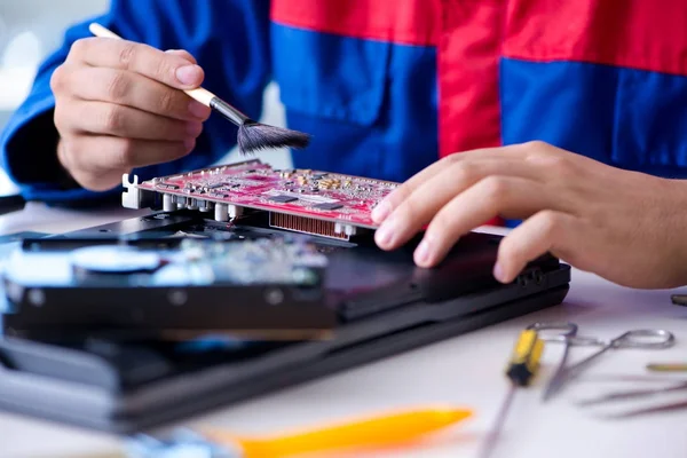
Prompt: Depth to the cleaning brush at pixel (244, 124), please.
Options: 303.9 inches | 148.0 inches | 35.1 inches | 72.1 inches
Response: 35.1 inches

